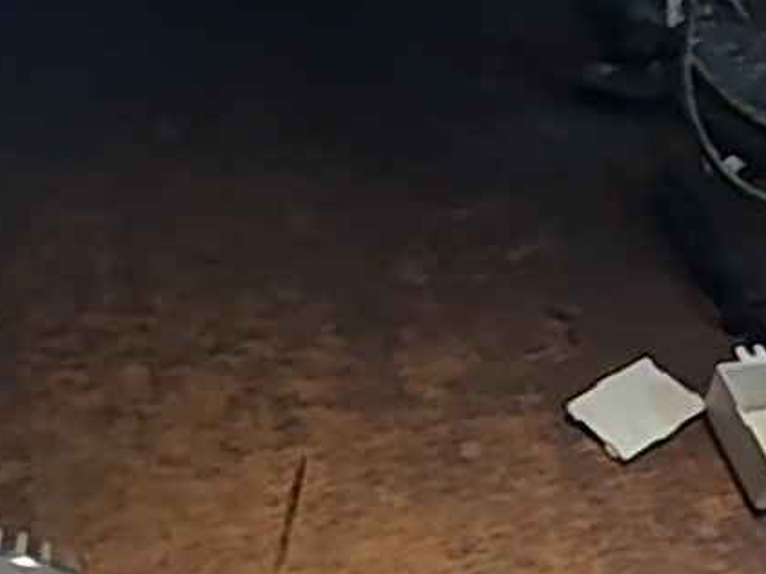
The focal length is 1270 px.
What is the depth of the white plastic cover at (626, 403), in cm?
41.5
